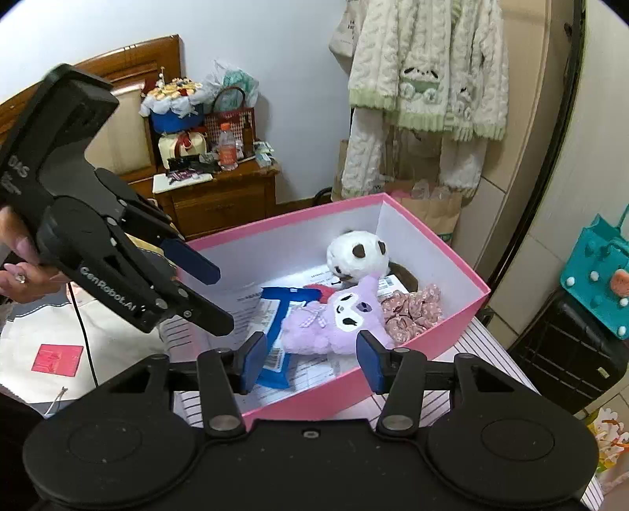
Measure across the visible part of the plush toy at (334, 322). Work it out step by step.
True size ≈ 9.8 cm
Opposite edges: (282, 335), (382, 311)
Size in the image = √((382 − 282)² + (335 − 311)²) = 103 px
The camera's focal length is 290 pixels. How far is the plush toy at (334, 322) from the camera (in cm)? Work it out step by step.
Depth = focal length × true size ÷ size in the image = 290 × 9.8 ÷ 103 = 27.6 cm
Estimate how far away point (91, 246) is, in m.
0.111
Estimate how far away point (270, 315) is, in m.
0.332
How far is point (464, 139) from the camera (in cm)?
79.0
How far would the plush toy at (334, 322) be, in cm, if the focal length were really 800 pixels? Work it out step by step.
Depth = focal length × true size ÷ size in the image = 800 × 9.8 ÷ 103 = 76.1 cm
